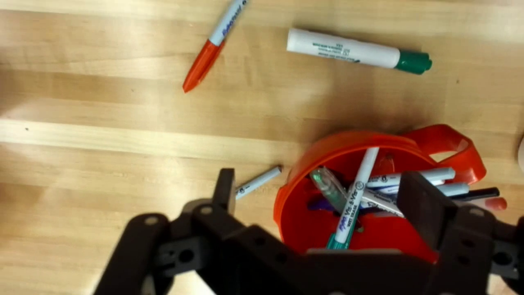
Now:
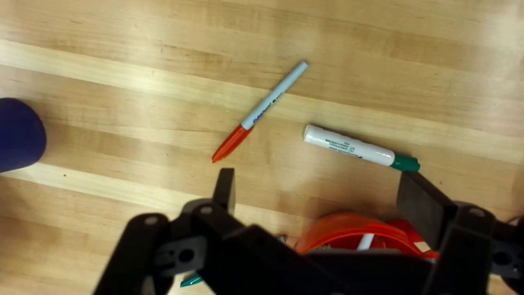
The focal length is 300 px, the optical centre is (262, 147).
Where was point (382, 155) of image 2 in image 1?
[384, 55]
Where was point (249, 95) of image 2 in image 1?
[213, 1]
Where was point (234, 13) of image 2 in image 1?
out of view
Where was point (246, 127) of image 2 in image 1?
[216, 42]
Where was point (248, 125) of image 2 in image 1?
[217, 40]
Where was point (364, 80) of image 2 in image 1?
out of view
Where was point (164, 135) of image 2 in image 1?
[124, 67]
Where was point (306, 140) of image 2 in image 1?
[289, 48]
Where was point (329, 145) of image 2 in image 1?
[318, 50]
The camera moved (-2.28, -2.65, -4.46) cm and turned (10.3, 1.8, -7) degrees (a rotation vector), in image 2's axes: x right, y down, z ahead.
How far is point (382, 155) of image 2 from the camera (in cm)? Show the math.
In image 1: (384, 55)
Lens distortion: small
Without the rotation = (384, 55) rotated by (-10.3, -1.8, 7) degrees = (376, 126)
Shift in y = 126 - 155 = -29 px
Pixels from centre = 126 - 147 = -21 px
Depth = (focal length * move down - pixels from centre * move ahead) / shift = (300 * (-2.65) - (-21) * (-4.46)) / (-29) = (-795 - 93.66) / (-29) = -888.66 / (-29) = 30.6 cm
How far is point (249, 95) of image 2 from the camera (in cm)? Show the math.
In image 1: (213, 1)
Lens distortion: small
Without the rotation = (213, 1) rotated by (-10.3, -1.8, 7) degrees = (221, 57)
Shift in y = 57 - 95 = -38 px
Pixels from centre = 57 - 147 = -90 px
Depth = (focal length * move down - pixels from centre * move ahead) / shift = (300 * (-2.65) - (-90) * (-4.46)) / (-38) = (-795 - 401.4) / (-38) = -1196.4 / (-38) = 31.5 cm
